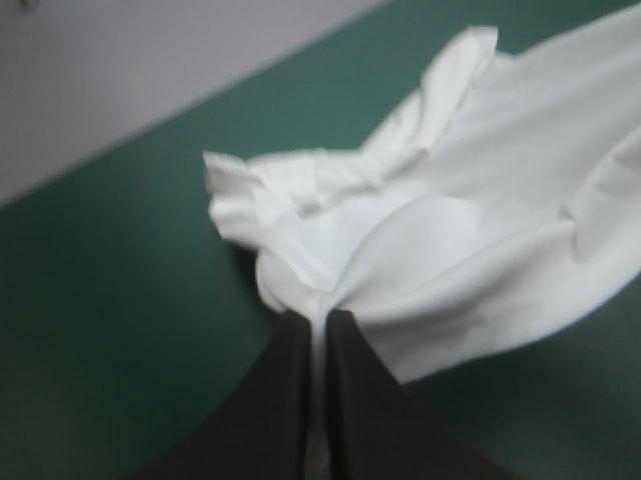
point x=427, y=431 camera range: 7.0 cm
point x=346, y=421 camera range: 7.4 cm
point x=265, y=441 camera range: 6.7 cm
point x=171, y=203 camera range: 58.3 cm
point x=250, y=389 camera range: 8.3 cm
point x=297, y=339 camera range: 10.0 cm
